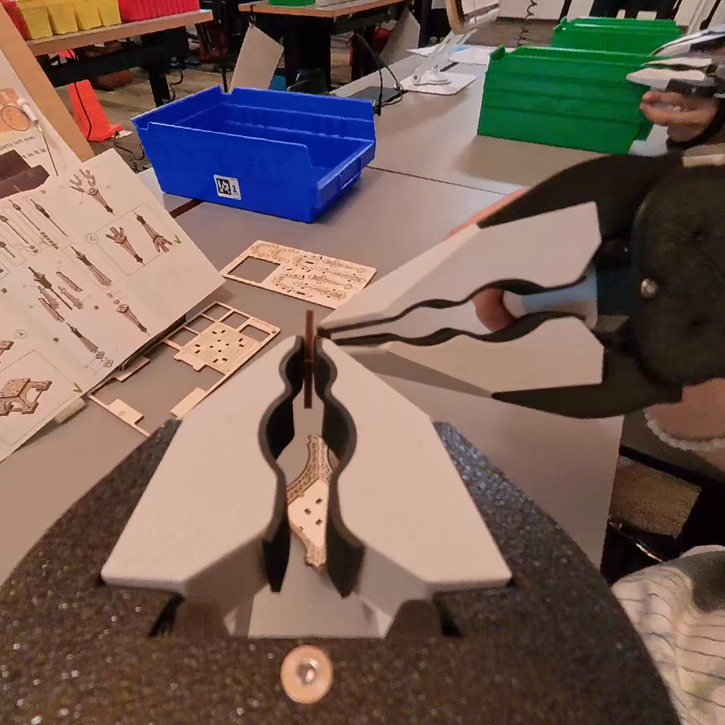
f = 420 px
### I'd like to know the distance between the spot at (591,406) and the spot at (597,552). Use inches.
6.6

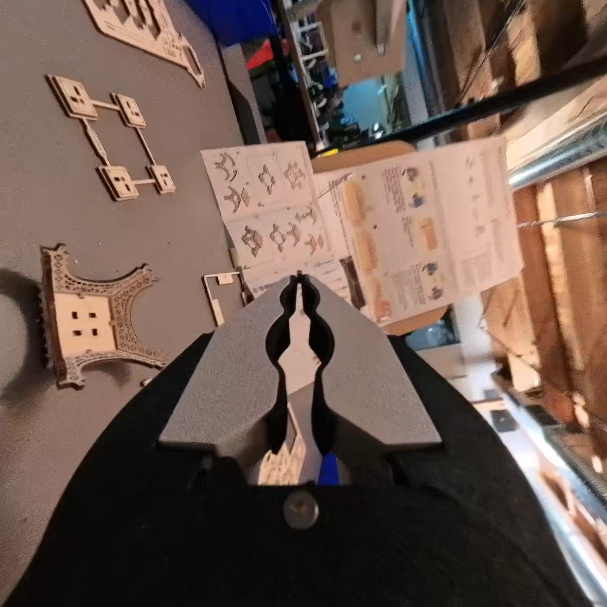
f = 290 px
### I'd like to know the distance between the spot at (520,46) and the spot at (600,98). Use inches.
106.4

